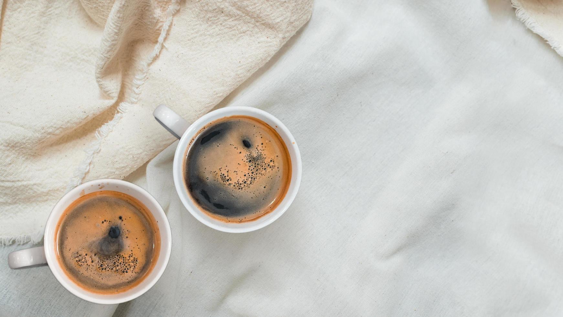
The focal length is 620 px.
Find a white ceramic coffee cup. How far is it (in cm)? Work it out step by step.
Pixel: (50, 234)
Opposite edges: (8, 259), (169, 227)
Apparent size = √((169 - 8)² + (259 - 227)²) = 164 px
Physical size ≈ 10.6 cm
Distance from the camera = focal length × physical size / apparent size = 620 × 10.6 / 164 = 40.1 cm
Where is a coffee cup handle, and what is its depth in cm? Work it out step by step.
Pixel: (27, 257)
Opposite edges: (8, 261), (44, 254)
Apparent size = √((44 - 8)² + (261 - 254)²) = 37 px
Physical size ≈ 2.3 cm
Distance from the camera = focal length × physical size / apparent size = 620 × 2.3 / 37 = 38.5 cm
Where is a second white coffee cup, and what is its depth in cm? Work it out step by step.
Pixel: (194, 129)
Opposite edges: (154, 113), (290, 203)
Apparent size = √((290 - 154)² + (203 - 113)²) = 163 px
Physical size ≈ 11.0 cm
Distance from the camera = focal length × physical size / apparent size = 620 × 11.0 / 163 = 41.8 cm
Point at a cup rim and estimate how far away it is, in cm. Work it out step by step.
Pixel: (59, 268)
Opposite edges: (44, 249), (170, 240)
Apparent size = √((170 - 44)² + (249 - 240)²) = 126 px
Physical size ≈ 8.1 cm
Distance from the camera = focal length × physical size / apparent size = 620 × 8.1 / 126 = 39.9 cm
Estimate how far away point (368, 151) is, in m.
0.465
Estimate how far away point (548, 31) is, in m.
0.479
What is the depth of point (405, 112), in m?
0.469
